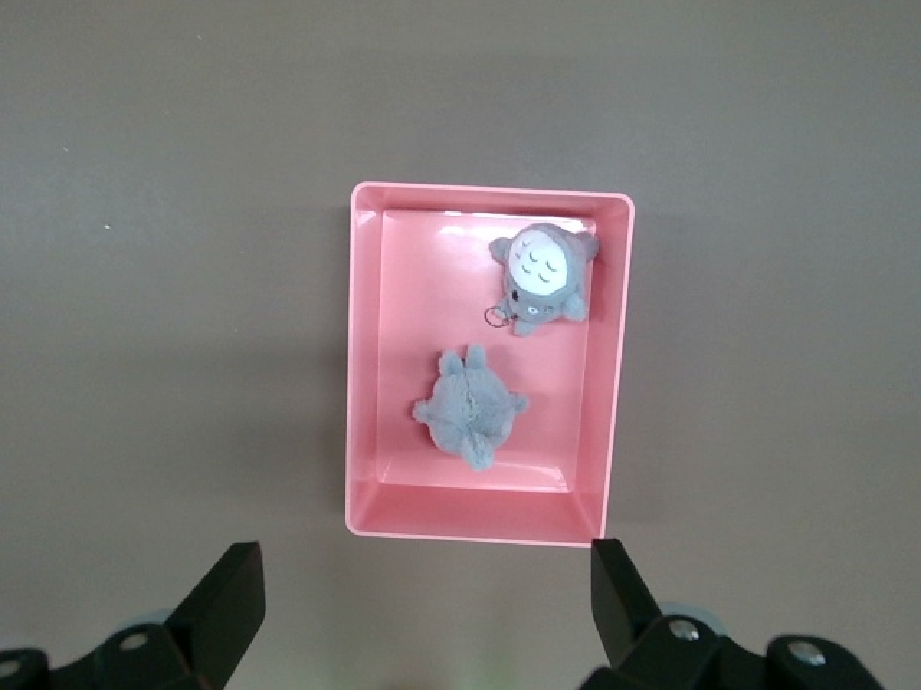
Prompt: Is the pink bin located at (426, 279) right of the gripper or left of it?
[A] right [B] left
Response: B

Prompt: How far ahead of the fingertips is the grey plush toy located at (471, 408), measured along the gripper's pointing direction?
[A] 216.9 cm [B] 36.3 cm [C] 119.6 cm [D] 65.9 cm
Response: B

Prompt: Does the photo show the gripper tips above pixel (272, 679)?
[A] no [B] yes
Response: B

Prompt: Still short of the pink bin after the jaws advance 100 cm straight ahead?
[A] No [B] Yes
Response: A

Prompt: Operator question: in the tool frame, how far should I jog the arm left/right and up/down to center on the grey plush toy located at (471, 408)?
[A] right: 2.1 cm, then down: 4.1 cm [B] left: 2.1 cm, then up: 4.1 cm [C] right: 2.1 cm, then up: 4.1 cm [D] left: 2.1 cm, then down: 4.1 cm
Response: A

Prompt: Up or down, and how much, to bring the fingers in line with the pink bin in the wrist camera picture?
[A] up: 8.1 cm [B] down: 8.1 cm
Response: A

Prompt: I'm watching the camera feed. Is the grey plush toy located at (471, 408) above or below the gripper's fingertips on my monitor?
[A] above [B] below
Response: A

